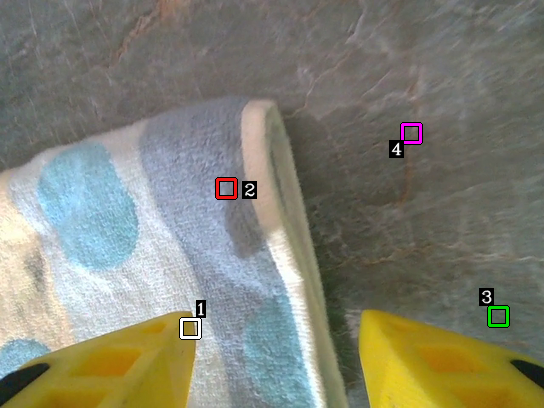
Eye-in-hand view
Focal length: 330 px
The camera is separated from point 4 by 0.100 m.
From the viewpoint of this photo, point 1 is 0.090 m away.
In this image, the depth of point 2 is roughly 0.096 m.
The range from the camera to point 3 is 0.102 m.
